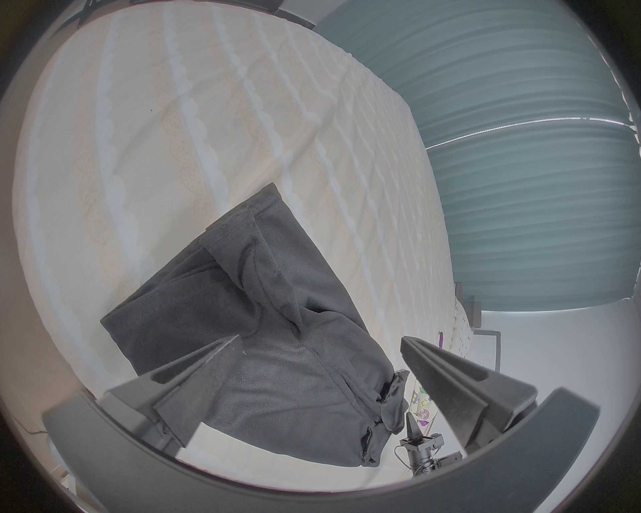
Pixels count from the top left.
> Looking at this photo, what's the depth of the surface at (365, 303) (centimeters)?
It's 26.0 centimeters away.
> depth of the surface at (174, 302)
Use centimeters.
Looks like 8.7 centimeters.
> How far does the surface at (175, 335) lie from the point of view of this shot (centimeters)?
Approximately 8.4 centimeters.
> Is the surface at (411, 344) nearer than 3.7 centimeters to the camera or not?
no
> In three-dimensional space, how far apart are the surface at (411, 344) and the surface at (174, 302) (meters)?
Roughly 0.141 meters in a straight line.
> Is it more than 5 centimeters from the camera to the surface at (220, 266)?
yes
